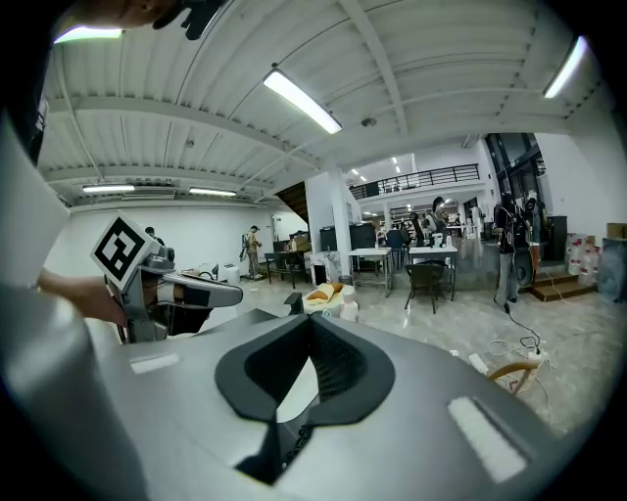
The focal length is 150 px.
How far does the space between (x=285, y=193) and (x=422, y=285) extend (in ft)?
14.386

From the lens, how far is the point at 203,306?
0.138 m

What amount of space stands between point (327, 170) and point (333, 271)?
214.0 centimetres

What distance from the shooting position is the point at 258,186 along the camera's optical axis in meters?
3.772

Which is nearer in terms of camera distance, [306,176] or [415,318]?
[415,318]

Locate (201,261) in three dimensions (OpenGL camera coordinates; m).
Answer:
(-3.410, -0.513, -3.921)

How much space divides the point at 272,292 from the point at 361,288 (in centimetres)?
192.2

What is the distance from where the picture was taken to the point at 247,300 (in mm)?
2858

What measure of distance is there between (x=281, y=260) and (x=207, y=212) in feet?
9.584

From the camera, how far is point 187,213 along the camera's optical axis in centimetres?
367.5

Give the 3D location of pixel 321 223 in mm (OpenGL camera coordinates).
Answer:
(253, 566, -3822)

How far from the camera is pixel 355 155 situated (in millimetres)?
2600

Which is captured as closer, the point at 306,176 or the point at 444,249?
the point at 444,249

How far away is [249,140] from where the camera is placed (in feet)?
6.037

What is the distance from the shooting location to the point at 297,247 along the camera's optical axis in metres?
3.635

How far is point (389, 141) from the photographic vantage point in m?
2.164

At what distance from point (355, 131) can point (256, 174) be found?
217.2 centimetres

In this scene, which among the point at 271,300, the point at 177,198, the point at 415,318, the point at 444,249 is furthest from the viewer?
the point at 177,198

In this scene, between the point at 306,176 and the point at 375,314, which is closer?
the point at 375,314

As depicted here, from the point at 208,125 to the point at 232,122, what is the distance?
13.45 inches

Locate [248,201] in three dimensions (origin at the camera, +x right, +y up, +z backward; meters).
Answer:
(-2.277, 1.579, -4.930)

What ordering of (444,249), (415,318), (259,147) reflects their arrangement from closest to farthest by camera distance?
1. (415,318)
2. (444,249)
3. (259,147)

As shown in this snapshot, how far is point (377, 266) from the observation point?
8.800 feet
